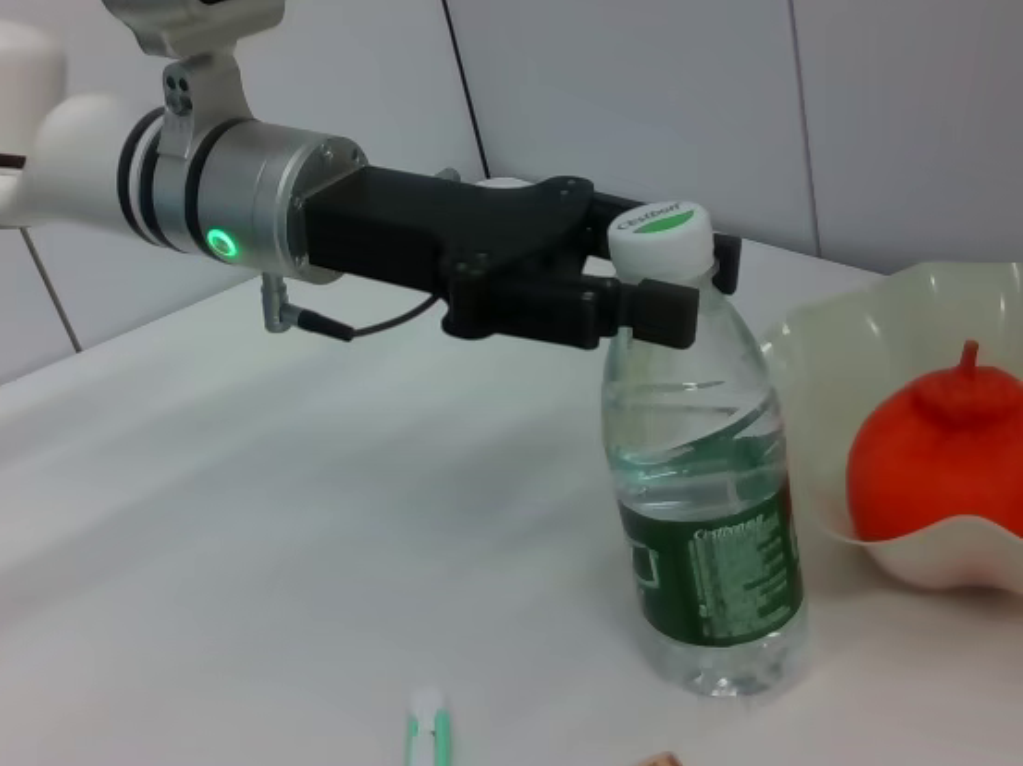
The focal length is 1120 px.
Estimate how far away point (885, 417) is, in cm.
43.5
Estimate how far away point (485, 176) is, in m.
1.03
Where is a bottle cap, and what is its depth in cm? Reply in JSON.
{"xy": [663, 241], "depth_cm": 33.5}
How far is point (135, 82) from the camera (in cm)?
85.0
